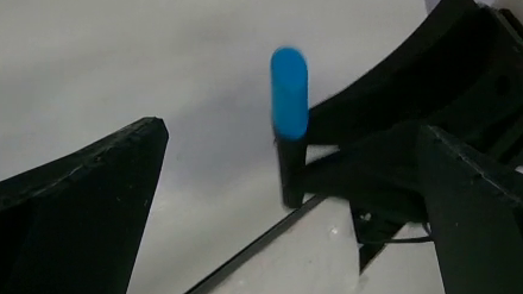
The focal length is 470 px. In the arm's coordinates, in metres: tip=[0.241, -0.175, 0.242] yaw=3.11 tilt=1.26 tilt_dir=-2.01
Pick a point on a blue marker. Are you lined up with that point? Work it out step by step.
Blue marker: pixel (290, 118)
Spot straight below the gripper: (15, 145)
Offset right in the image ≈ 0.055 m
Offset up in the image ≈ 0.011 m
Image right, in the arm's axes = (cos(yaw), sin(yaw)) = (cos(3.11), sin(3.11)) = (-1.000, 0.032)
Image up, in the arm's axes = (-sin(yaw), cos(yaw)) = (-0.032, -1.000)
Move = offset right × image right + offset up × image up = 0.055 × (-1.000, 0.032) + 0.011 × (-0.032, -1.000) = (-0.055, -0.009) m
Goal = tip + move = (0.241, -0.175) + (-0.055, -0.009) = (0.186, -0.184) m
Distance to move = √((-0.055)² + (-0.009)²) = 0.056 m
Lined up (within 0.02 m)? 0.056 ≥ 0.02, so no
